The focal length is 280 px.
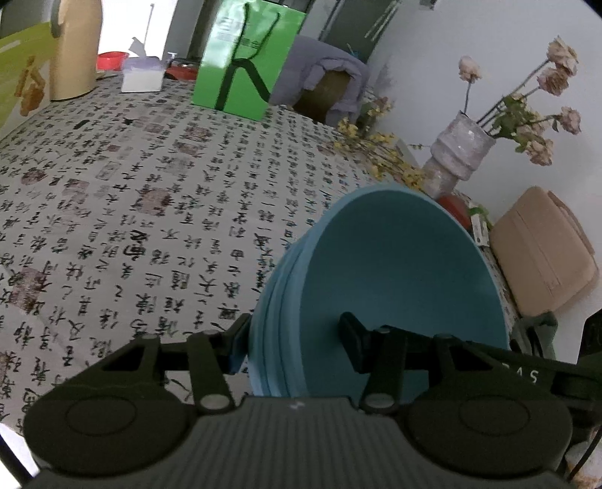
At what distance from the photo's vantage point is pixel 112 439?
3.9cm

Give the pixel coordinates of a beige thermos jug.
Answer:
(75, 49)

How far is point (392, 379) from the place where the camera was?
7.0 cm

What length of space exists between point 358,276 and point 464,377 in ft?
0.381

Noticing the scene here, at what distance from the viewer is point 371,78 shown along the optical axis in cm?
231.3

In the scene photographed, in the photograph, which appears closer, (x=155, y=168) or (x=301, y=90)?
(x=155, y=168)

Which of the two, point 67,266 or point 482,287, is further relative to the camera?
point 67,266

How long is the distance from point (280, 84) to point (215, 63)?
682 millimetres

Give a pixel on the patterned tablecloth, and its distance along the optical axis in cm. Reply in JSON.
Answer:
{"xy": [132, 211], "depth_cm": 30.8}

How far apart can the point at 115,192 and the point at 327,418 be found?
1.249 feet

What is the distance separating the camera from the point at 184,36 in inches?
91.82

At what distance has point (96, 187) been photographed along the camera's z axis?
12.01 inches

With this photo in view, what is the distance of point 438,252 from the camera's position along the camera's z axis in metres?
0.169

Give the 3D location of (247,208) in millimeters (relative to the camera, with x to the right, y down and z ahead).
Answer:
(-72, -60, 393)

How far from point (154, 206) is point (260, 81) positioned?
38.3 cm

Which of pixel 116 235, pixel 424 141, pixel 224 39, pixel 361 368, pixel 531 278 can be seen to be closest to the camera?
pixel 361 368

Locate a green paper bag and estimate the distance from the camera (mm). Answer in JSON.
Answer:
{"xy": [245, 56], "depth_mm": 482}

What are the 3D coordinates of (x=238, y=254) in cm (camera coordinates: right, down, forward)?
(-7.2, 0.5, 33.4)

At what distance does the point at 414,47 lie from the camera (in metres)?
1.648

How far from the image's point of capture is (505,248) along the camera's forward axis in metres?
0.607

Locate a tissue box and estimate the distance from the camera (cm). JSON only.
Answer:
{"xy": [143, 75], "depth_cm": 48.4}
